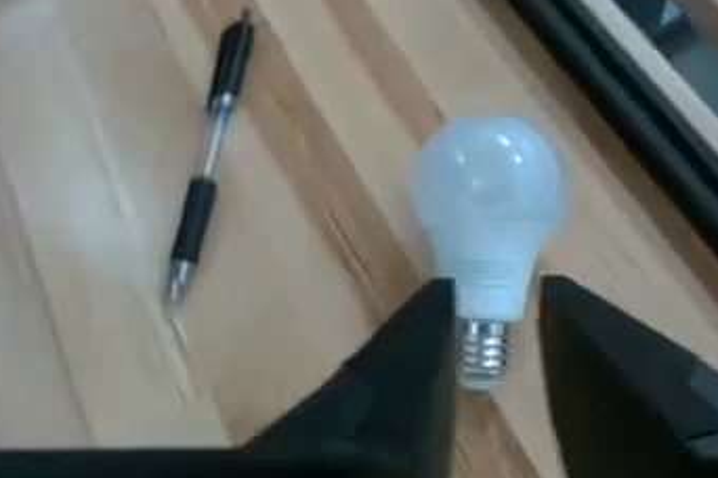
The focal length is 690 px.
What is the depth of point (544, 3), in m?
0.309
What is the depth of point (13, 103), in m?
0.327
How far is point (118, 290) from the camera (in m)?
0.282
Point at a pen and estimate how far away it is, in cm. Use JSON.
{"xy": [238, 36], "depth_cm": 32.5}
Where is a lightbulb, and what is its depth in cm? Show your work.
Location: (490, 175)
Opposite edges: (435, 264), (553, 233)
Apparent size = √((553 − 435)² + (264 − 233)²) = 122 px
Physical size ≈ 4.4 cm
Distance = focal length × physical size / apparent size = 690 × 4.4 / 122 = 24.9 cm
